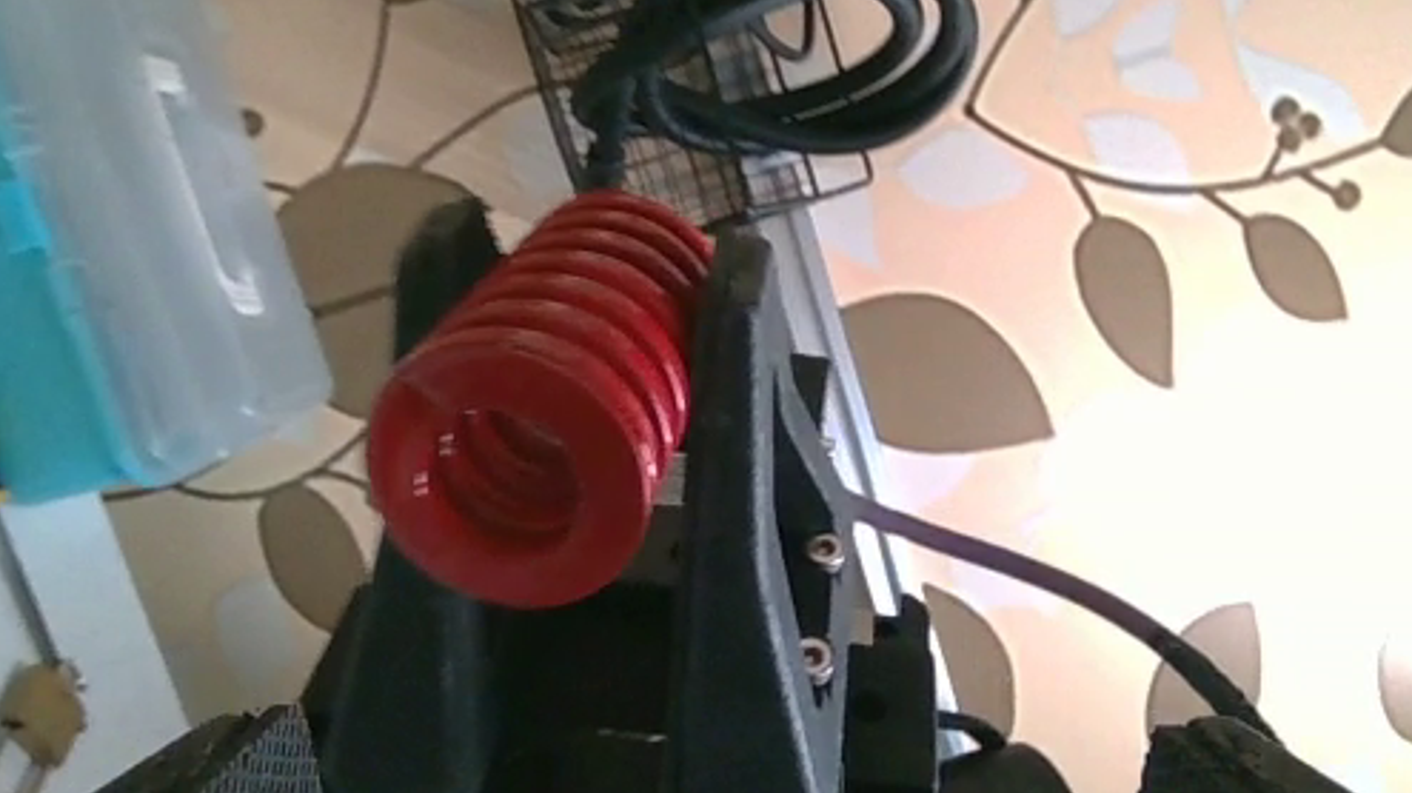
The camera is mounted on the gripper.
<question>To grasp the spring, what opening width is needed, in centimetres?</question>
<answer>2.7 centimetres</answer>
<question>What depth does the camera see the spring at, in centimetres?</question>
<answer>10.2 centimetres</answer>
